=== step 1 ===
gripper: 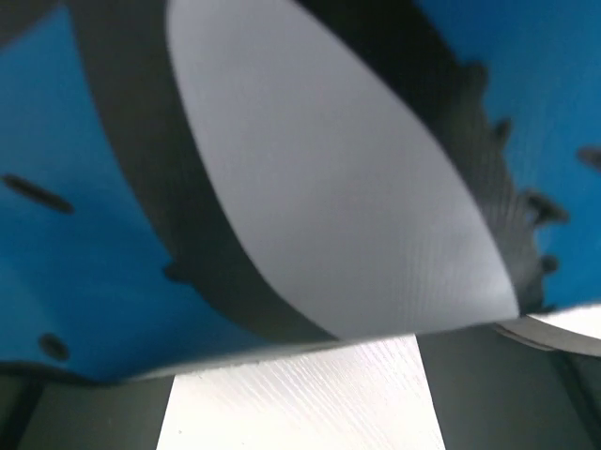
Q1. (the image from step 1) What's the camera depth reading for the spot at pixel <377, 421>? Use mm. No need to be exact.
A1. 203 millimeters

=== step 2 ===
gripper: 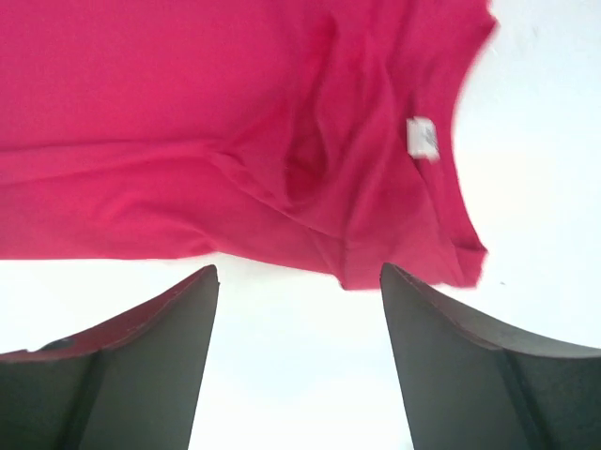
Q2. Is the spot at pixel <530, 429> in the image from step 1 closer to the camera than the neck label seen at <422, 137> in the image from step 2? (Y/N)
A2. Y

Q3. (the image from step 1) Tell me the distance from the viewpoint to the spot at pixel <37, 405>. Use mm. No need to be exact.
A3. 63 millimeters

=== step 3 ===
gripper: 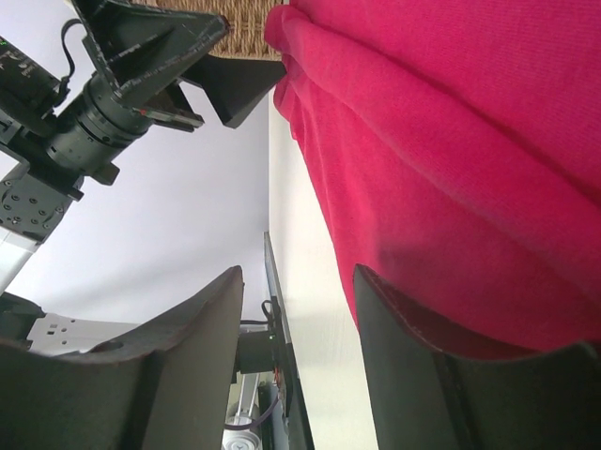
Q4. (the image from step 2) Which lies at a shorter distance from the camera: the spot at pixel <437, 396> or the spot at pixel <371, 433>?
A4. the spot at pixel <437, 396>

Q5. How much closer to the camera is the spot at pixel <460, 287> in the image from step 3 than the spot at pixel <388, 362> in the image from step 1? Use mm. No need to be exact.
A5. 66 millimeters

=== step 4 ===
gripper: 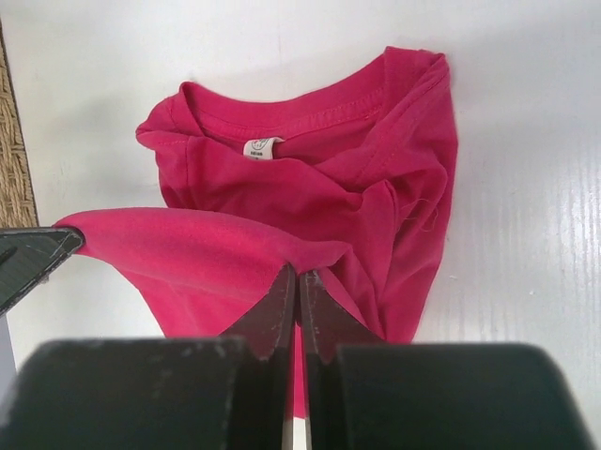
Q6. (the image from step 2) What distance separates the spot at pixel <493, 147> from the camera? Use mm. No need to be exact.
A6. 285 millimeters

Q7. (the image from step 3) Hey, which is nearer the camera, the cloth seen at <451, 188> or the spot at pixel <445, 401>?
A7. the spot at pixel <445, 401>

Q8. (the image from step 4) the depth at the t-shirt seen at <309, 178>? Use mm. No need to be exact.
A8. 266 millimeters

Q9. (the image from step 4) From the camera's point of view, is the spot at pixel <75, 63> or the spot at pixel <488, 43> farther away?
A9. the spot at pixel <75, 63>

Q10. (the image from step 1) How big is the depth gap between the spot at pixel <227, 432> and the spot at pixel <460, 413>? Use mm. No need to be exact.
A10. 103 millimeters

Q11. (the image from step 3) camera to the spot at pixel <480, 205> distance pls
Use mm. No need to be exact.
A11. 100 millimeters

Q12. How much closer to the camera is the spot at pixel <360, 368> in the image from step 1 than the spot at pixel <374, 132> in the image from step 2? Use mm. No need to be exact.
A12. 92 millimeters

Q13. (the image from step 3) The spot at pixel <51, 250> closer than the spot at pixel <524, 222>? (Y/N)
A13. N

